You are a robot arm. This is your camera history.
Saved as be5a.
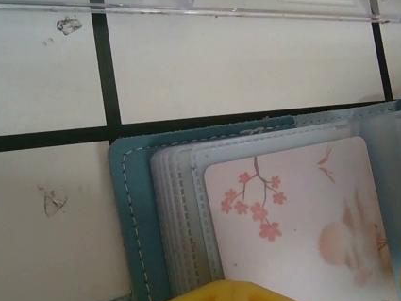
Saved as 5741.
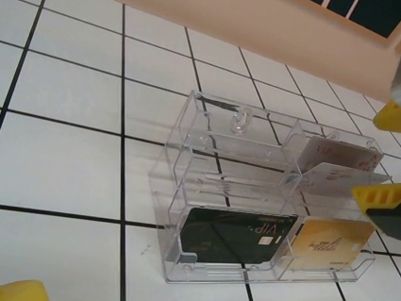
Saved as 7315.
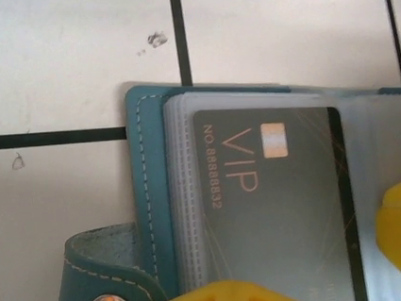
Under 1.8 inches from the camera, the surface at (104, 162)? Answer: No
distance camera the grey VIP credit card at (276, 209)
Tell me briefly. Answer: Approximately 4.5 inches.
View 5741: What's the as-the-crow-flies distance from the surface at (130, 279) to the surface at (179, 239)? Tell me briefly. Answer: Around 1.7 inches, point to point.
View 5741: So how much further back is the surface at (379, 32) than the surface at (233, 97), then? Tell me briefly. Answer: The surface at (379, 32) is farther by 7.3 inches.
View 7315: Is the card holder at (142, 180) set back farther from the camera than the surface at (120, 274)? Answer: Yes
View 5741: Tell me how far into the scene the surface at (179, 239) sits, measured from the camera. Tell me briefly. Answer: Estimated at 10.5 inches.
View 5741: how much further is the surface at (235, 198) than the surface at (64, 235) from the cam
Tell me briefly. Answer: The surface at (235, 198) is 3.9 inches farther back.
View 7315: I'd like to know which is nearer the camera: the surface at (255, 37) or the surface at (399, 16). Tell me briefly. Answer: It's the surface at (255, 37).
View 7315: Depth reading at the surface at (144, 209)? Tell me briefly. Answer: 4.2 inches, roughly.
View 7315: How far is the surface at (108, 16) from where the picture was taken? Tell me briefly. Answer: Around 4.7 inches.
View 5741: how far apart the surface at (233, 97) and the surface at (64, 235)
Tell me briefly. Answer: 12.2 inches or so.
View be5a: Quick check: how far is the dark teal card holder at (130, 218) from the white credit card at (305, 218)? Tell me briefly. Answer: It's about 1.9 inches.
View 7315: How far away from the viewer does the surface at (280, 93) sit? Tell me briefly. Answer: The camera is 4.9 inches from the surface at (280, 93).
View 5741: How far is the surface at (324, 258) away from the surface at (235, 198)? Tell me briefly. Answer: Around 3.9 inches, point to point.
